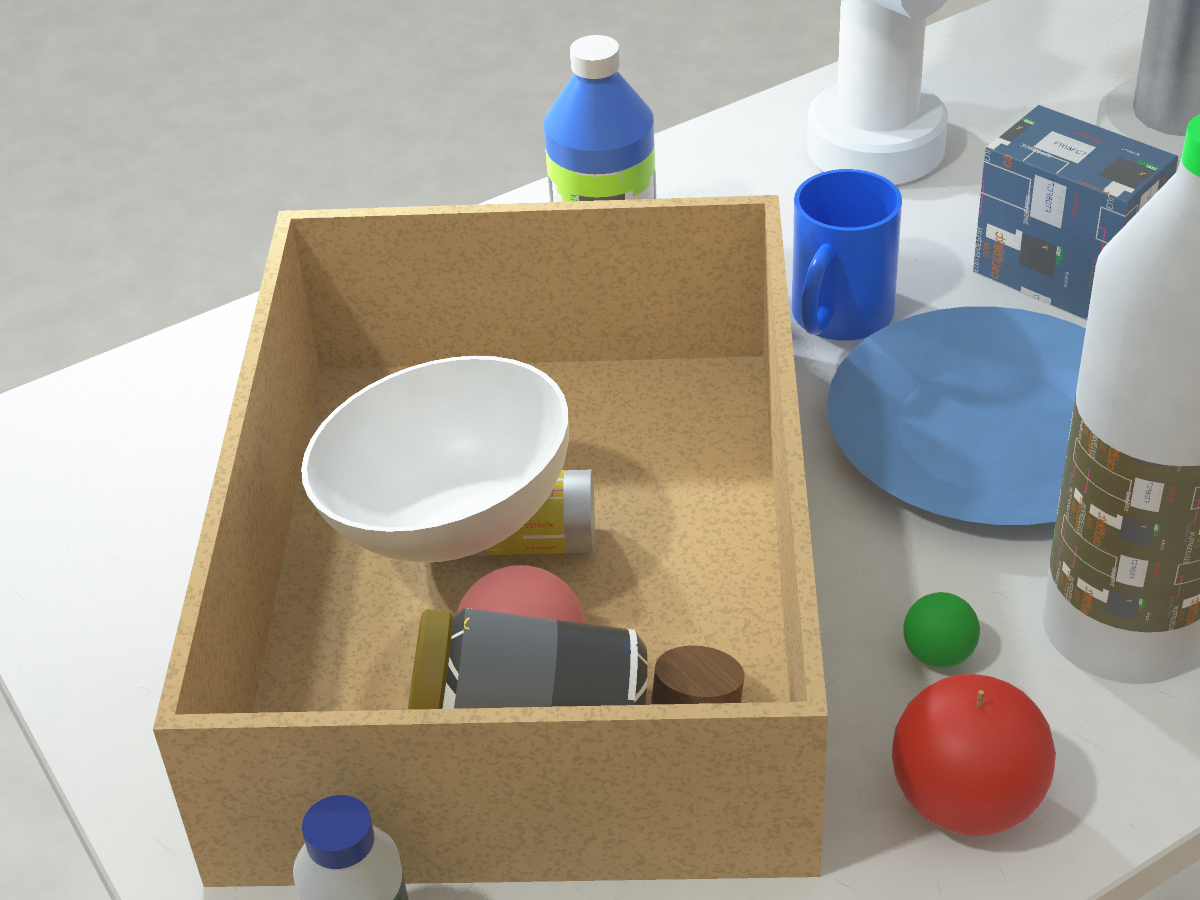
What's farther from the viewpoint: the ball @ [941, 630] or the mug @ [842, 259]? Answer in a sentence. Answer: The mug lies farther out.
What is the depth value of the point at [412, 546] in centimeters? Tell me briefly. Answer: About 96.2cm from the camera.
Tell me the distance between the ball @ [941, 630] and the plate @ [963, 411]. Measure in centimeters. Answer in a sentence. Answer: The distance is about 21.2cm.
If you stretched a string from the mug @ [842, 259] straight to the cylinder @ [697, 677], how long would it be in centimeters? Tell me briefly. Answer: Around 33.1cm.
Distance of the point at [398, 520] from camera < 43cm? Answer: no
